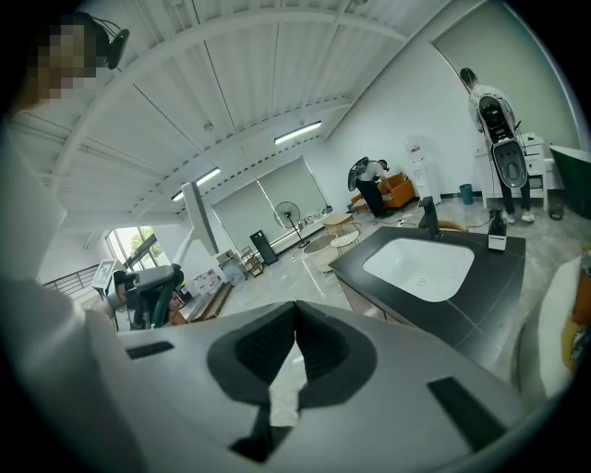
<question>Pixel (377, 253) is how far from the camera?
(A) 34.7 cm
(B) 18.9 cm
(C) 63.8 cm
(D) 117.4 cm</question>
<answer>C</answer>
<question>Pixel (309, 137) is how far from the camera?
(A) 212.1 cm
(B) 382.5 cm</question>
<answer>B</answer>
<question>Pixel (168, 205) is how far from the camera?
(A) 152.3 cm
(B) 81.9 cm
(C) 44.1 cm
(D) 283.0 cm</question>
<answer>D</answer>
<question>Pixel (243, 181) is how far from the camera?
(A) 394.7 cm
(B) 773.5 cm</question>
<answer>A</answer>
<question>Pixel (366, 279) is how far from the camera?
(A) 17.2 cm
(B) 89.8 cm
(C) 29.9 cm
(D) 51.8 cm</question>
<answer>D</answer>
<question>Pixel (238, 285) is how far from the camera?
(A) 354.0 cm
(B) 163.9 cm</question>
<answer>A</answer>
